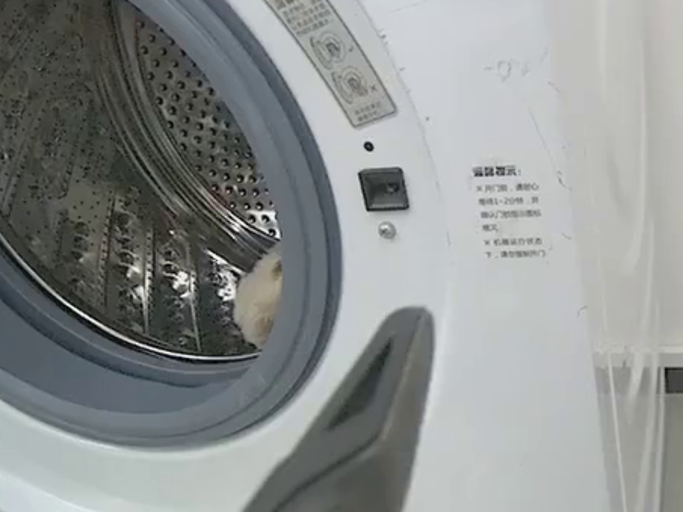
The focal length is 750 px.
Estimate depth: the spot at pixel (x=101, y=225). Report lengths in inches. It's roughly 28.6 in from the lens.
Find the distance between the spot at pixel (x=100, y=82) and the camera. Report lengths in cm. Its depth is about 71.2 cm.
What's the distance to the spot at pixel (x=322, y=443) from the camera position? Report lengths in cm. Approximately 8.9 cm.
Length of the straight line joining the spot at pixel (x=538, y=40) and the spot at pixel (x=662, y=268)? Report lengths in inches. It's about 24.4 in.
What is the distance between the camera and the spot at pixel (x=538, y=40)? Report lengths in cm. About 30.2 cm from the camera.
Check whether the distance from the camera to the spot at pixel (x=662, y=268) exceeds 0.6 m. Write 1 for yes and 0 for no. 1
